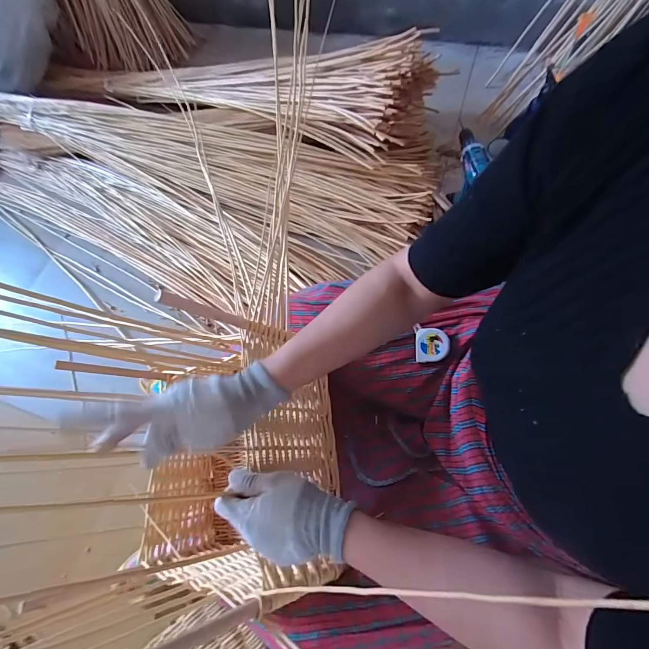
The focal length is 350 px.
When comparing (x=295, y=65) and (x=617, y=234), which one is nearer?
(x=617, y=234)

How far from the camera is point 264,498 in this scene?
369mm

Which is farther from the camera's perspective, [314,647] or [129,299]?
[129,299]

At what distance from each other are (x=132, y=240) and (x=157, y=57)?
781 millimetres

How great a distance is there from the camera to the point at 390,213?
38.65 inches

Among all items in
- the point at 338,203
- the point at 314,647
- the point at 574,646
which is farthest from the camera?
the point at 338,203

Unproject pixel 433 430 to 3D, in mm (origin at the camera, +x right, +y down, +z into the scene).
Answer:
(168, 164, 533)

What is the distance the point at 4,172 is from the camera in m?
1.271

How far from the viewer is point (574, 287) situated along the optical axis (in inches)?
8.62

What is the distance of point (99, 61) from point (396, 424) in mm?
1863

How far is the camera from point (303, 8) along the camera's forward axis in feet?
4.526

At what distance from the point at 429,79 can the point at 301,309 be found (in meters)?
0.915

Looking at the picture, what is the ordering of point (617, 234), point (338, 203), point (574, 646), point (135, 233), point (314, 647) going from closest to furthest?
point (617, 234), point (574, 646), point (314, 647), point (338, 203), point (135, 233)

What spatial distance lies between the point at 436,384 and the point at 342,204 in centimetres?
65.9

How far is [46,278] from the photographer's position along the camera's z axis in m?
1.126

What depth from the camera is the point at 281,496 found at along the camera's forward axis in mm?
366

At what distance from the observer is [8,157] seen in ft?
4.137

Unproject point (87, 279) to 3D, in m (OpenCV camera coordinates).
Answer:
(-0.744, -0.140, 1.089)

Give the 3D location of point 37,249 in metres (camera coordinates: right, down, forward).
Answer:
(-0.941, -0.247, 1.135)

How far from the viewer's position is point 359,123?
3.147 feet

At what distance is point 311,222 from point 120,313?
0.640m

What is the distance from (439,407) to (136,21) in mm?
1640

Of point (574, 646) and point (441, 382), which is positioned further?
point (441, 382)
